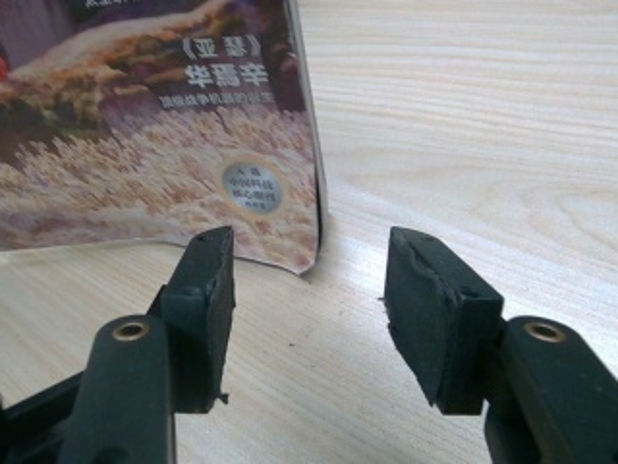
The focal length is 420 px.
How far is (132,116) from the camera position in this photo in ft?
0.457

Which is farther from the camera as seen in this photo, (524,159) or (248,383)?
(524,159)

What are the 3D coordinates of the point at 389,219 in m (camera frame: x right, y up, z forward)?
(0.035, 0.006, 0.190)

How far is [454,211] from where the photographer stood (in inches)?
7.31

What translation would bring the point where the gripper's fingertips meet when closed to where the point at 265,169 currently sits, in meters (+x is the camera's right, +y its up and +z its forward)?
(-0.014, 0.028, 0.031)

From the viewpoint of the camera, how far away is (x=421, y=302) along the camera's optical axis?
0.269 feet

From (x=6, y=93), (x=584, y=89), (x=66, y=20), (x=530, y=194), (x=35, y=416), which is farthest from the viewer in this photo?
(x=584, y=89)

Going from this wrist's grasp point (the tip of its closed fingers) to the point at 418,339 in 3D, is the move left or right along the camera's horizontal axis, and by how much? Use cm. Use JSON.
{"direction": "right", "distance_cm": 2.2}

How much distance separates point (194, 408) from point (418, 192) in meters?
0.149

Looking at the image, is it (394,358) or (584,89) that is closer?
(394,358)

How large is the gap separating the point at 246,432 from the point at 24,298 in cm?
13.8

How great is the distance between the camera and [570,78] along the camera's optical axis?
22.7cm

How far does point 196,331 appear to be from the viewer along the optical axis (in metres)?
0.071

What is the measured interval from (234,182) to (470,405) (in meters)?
0.104

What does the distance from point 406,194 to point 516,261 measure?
0.054 meters

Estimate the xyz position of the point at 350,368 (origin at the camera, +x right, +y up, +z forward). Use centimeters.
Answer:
(1.4, -4.8, 15.0)

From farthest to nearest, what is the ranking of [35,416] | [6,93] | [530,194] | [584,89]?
[584,89], [530,194], [6,93], [35,416]

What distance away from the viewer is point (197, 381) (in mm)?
73

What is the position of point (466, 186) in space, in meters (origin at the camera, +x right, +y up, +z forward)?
(0.069, 0.020, 0.193)

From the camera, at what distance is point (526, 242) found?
0.558ft

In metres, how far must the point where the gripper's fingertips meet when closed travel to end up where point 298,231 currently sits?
0.049

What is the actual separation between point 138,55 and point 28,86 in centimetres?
4.8

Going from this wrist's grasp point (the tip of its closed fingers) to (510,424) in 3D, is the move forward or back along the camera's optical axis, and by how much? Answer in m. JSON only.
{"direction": "back", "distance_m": 0.044}

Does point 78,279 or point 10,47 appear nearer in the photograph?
point 10,47

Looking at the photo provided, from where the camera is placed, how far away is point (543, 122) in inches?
8.24

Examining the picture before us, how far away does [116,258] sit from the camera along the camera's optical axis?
0.204 metres

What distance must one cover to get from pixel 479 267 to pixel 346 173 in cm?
7.9
